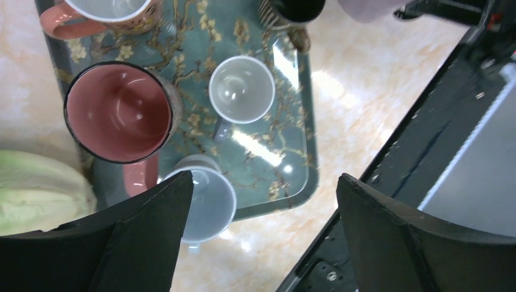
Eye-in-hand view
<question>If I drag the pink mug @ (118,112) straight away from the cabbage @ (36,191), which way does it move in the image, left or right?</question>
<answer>Right</answer>
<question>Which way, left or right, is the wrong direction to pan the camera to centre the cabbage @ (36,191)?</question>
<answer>Right</answer>
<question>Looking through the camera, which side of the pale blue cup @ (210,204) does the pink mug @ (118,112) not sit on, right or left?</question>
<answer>Right</answer>
